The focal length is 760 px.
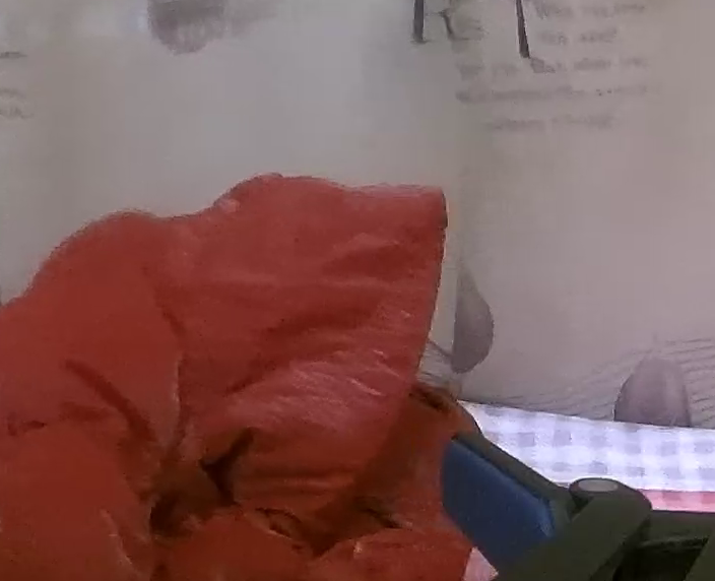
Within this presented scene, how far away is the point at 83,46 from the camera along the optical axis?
569mm

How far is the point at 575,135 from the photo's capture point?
43.3 centimetres

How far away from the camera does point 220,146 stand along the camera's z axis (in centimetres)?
55.9

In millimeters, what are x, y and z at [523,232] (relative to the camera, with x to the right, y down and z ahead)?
(104, -35, 467)

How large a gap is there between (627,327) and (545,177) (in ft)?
0.34

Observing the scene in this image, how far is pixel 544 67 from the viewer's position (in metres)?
0.43

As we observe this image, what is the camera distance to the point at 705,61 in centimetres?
38.5

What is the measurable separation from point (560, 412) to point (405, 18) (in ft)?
0.90

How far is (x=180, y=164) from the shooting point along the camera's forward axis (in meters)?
0.57

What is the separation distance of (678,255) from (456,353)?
16.6 cm

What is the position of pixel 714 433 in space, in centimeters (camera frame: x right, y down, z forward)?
(24.6, 9.6, 47.3)

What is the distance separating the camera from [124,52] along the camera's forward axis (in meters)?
0.56

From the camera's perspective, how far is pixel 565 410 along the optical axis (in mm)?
486

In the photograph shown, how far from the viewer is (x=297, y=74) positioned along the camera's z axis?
1.699 feet

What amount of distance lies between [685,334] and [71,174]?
1.602ft

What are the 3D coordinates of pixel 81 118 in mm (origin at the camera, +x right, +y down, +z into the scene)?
(-224, -143, 587)

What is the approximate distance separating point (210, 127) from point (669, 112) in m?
0.33
